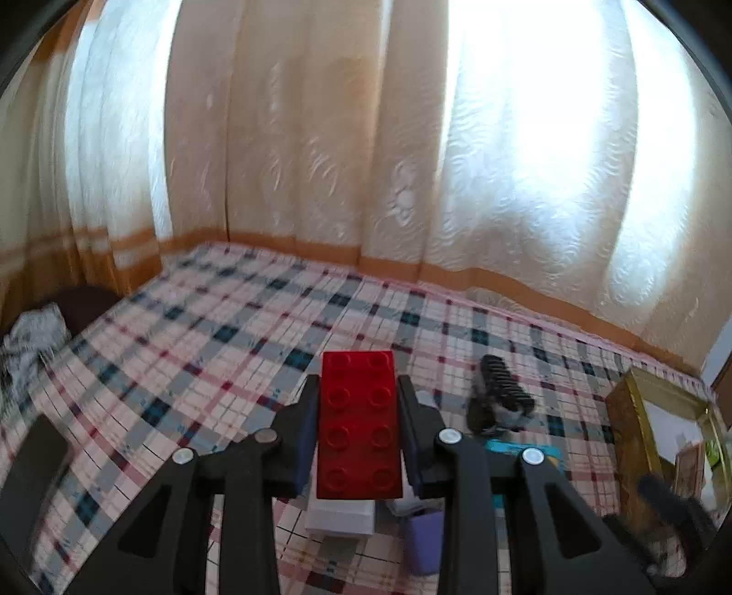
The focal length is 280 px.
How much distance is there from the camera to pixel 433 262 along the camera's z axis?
0.354 m

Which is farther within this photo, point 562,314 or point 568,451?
point 562,314

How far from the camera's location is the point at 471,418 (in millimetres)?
200

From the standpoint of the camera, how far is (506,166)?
0.277 meters

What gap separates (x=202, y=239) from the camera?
425 mm

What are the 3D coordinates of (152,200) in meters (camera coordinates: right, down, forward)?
(-0.357, -0.196, 0.360)

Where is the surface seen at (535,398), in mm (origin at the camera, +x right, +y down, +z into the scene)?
(177, 85, 228)

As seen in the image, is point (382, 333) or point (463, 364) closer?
point (463, 364)

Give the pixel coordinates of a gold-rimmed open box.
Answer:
(659, 421)

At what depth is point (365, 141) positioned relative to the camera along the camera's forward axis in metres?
0.290

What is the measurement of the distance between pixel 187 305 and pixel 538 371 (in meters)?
0.409

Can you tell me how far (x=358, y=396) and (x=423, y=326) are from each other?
21.2 cm

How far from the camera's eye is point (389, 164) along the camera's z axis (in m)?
0.293

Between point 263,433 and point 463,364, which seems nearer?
point 263,433

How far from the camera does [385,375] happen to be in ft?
0.366

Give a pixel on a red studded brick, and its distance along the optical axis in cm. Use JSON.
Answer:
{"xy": [359, 421], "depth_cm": 9.9}

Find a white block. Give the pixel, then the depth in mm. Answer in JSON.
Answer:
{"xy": [341, 515], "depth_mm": 122}

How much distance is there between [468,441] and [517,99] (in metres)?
0.368

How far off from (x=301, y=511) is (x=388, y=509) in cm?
5.4

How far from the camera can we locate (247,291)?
0.322 metres
